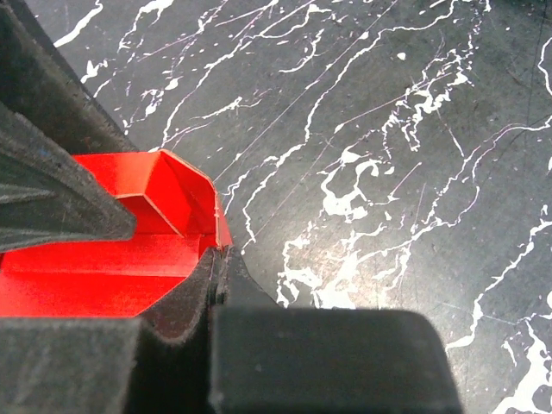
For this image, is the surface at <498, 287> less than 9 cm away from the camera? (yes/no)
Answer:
no
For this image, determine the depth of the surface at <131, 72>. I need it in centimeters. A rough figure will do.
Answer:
25 cm
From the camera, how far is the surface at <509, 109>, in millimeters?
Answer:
226 mm
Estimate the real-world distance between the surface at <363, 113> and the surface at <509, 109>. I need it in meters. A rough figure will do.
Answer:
0.08 m
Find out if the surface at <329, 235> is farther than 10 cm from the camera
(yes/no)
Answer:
yes
